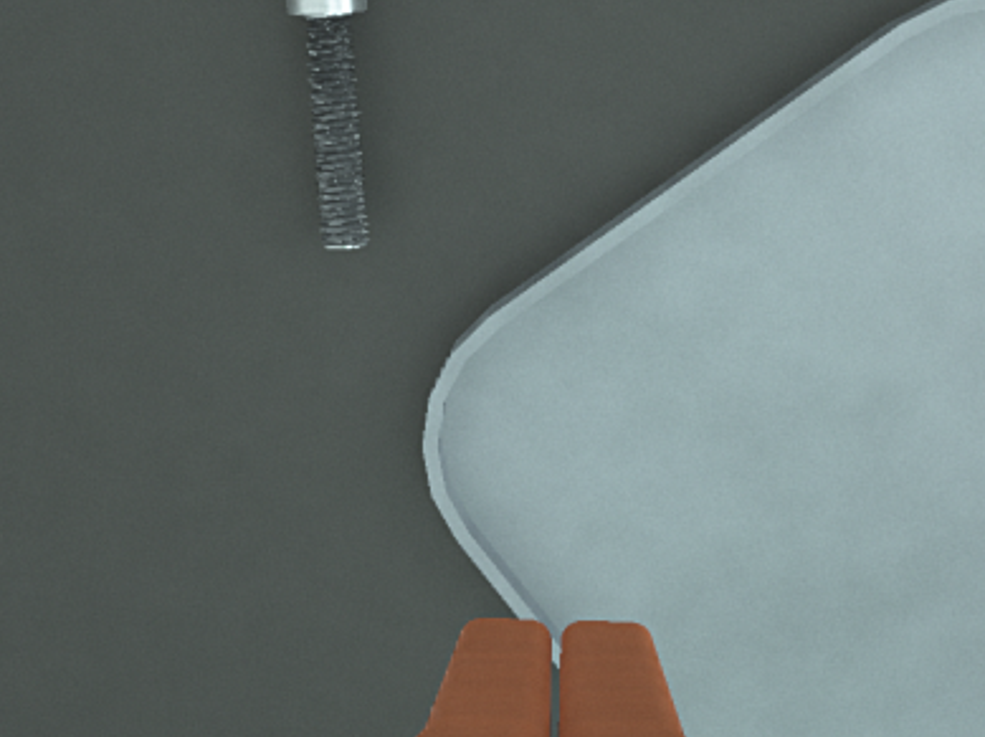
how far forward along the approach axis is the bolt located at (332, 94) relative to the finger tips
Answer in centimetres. 19.7 centimetres
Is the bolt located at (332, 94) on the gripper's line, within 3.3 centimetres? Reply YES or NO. NO
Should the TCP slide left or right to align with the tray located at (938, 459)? right
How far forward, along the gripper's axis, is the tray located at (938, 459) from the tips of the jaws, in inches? 8.1 inches
